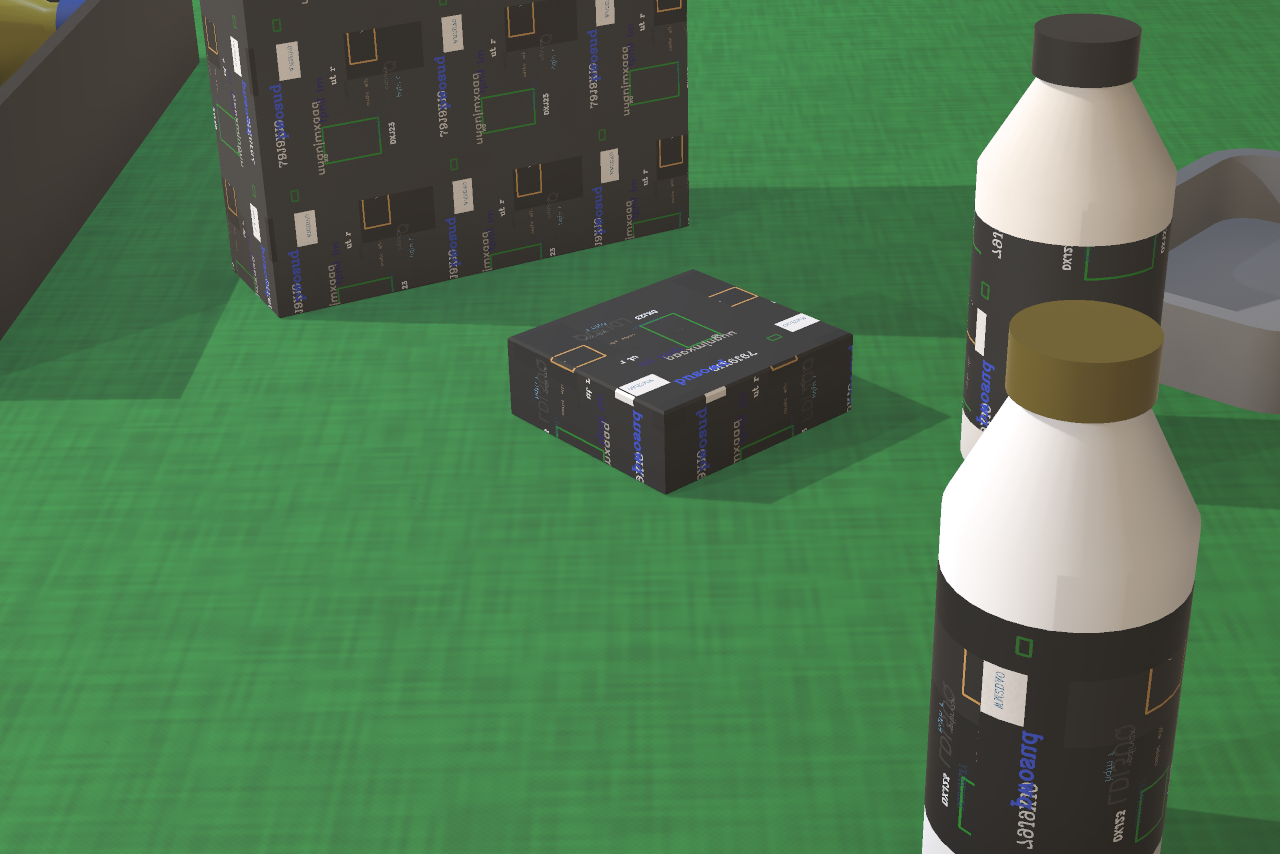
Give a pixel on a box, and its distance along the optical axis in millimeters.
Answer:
[680,378], 616 millimeters

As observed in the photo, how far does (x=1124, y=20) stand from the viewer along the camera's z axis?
0.572 m

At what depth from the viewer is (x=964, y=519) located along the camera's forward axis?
1.320 feet

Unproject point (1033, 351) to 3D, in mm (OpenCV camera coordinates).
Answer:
(76, -15, 385)

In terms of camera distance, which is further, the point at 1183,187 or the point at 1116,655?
the point at 1183,187

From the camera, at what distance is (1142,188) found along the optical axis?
22.18 inches

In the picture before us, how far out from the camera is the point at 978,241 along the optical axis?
0.591 metres

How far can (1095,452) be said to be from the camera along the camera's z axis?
0.388 meters

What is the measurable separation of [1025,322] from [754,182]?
46.2 cm

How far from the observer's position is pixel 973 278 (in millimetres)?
599

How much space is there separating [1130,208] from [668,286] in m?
0.175

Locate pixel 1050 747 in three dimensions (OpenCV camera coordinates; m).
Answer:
(0.084, 0.066, 0.407)

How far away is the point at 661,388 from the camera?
24.00 inches

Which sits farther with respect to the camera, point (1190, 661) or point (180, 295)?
point (180, 295)

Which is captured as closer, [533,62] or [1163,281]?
[1163,281]

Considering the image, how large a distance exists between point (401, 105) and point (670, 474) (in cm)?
20.0

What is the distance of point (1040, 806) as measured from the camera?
0.415 meters

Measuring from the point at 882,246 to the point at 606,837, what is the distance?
1.228 ft
